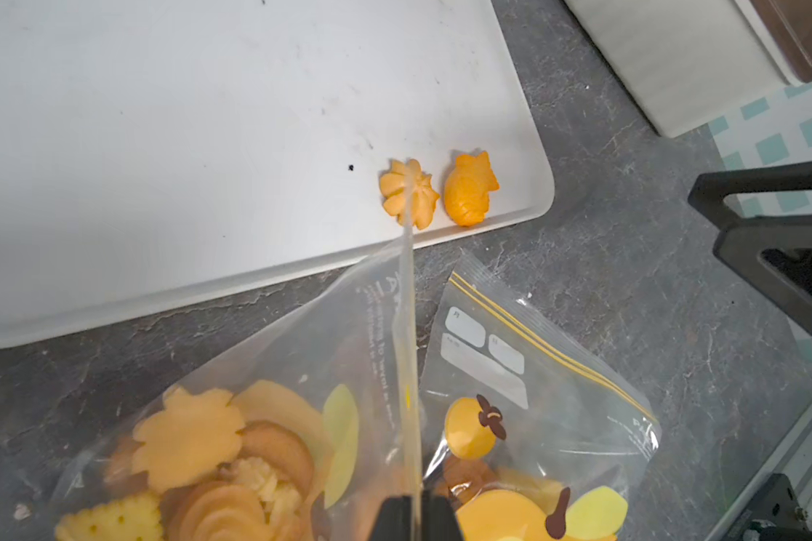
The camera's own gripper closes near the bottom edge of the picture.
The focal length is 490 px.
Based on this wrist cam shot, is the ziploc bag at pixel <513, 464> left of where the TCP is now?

no

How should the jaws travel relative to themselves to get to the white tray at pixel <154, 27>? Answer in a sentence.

Shift 5 inches to the left, 3 inches up and 8 inches forward.

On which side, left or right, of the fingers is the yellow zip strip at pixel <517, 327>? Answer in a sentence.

That's right.

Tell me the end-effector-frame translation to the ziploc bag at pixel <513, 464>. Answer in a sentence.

The fingertips will meet the ziploc bag at pixel <513, 464> after a gripper-frame move of 2 inches to the right, 4 inches down and 4 inches forward.

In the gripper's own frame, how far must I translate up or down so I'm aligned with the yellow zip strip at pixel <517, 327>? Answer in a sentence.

In the end effector's frame, the vertical correction needed to align with the yellow zip strip at pixel <517, 327> is 4 inches down.

